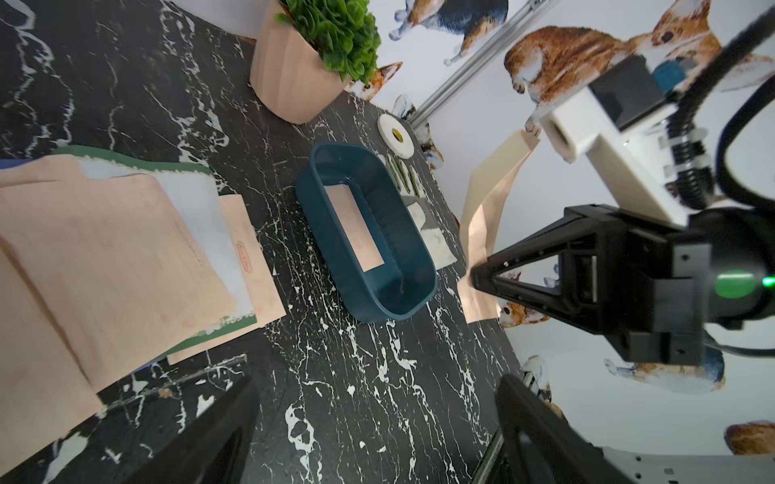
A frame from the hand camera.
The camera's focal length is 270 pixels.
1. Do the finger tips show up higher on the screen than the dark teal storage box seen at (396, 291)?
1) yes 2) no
2
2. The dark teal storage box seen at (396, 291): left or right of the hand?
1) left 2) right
2
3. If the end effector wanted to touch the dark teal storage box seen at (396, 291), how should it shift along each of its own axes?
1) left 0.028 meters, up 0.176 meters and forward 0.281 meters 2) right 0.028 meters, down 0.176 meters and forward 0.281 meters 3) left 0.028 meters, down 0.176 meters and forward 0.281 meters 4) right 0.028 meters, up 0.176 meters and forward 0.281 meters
2
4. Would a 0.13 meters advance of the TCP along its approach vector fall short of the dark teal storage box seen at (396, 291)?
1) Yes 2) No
1
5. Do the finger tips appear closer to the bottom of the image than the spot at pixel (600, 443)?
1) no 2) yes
1
